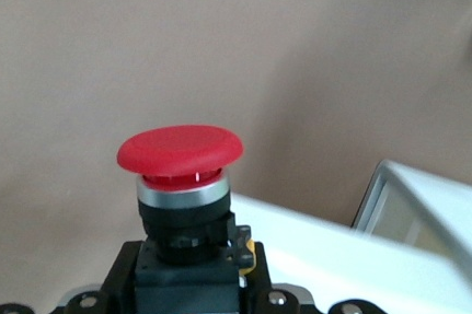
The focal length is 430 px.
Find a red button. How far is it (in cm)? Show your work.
Location: (177, 157)
Edges: (120, 165), (243, 148)
Span in the image = sqrt((243 - 120)^2 + (165 - 148)^2) = 124 px
Actual span ≈ 3.9 cm
Depth = focal length * actual span / span in the image = 430 * 3.9 / 124 = 13.5 cm
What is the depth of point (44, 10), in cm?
37.1
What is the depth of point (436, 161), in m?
0.380
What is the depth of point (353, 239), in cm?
27.5
